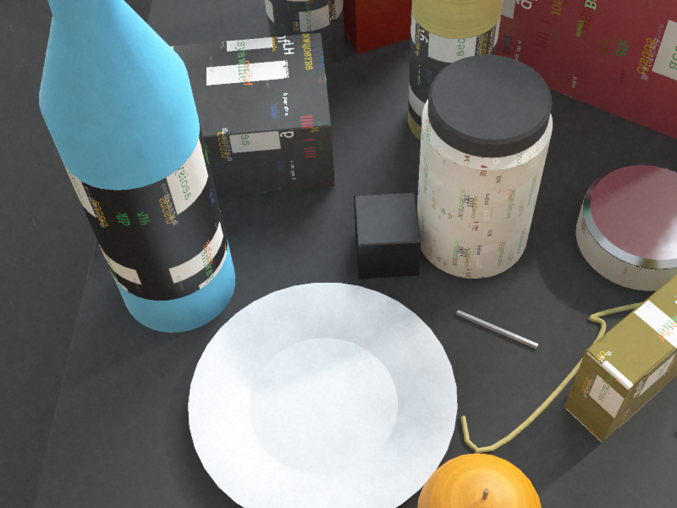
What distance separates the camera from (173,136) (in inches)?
18.44

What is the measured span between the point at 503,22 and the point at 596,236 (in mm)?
191

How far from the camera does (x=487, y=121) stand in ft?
1.680

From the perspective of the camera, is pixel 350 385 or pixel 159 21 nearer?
pixel 350 385

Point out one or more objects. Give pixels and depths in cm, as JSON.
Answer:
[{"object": "cube", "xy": [387, 235], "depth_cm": 59.1}]

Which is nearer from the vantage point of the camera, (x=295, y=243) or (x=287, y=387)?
(x=287, y=387)

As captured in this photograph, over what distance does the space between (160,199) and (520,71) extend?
0.217 m

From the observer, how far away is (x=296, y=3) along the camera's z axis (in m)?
0.679

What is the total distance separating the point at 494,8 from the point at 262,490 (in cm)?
32.8

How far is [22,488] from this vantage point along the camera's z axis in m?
1.350

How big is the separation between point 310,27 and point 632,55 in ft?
0.769

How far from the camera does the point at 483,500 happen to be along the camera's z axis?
0.470 metres

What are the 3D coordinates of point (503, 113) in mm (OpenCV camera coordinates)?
(92, -78, 515)

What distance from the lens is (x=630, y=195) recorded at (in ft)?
1.996

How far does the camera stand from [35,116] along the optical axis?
1.767 metres

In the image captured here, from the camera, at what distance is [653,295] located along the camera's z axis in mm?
520

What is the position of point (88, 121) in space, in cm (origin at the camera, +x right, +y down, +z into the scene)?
(-12.0, -6.4, 44.4)

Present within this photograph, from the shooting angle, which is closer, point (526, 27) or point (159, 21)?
point (526, 27)
